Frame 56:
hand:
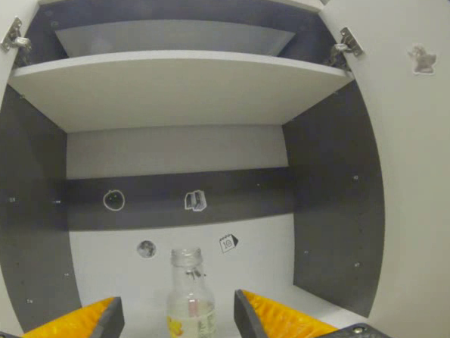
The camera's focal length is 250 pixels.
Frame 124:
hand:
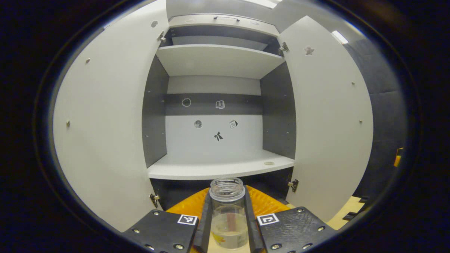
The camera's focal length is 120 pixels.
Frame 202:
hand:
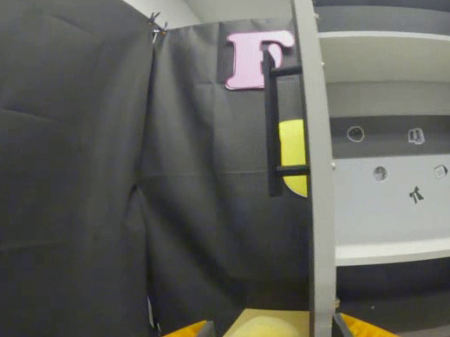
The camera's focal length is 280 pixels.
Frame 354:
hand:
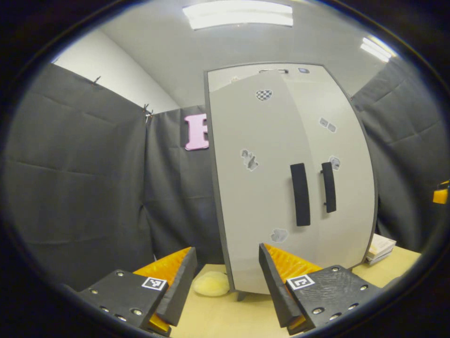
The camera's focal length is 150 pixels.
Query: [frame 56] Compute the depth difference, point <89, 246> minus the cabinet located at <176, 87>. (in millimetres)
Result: My estimate is 79 millimeters.
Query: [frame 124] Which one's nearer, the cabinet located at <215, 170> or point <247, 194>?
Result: Point <247, 194>, it seems.
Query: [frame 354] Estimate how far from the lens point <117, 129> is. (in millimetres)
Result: It's 818 millimeters away.
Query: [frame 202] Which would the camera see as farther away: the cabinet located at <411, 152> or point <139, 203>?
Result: That would be point <139, 203>.
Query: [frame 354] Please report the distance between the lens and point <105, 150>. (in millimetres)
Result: Around 701 millimeters.
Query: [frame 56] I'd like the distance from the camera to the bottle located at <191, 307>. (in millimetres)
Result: The depth is 250 millimeters.
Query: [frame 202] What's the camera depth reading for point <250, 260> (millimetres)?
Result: Close to 922 millimeters.
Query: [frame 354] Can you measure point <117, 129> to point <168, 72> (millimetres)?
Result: I'd say 1874 millimeters.
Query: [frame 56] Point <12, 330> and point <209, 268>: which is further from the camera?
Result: Point <209, 268>, I'd say.
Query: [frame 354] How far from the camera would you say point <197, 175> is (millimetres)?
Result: About 971 millimeters.
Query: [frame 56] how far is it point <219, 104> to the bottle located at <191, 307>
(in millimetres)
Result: About 369 millimeters.
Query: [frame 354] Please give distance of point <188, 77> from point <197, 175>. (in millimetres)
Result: They're about 2265 millimeters apart.
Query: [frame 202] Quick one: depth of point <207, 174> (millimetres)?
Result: Maybe 987 millimeters.
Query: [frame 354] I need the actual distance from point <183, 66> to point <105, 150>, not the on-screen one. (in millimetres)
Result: Around 2073 millimeters.
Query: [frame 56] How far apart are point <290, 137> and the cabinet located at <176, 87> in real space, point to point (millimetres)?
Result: The distance is about 320 millimeters.
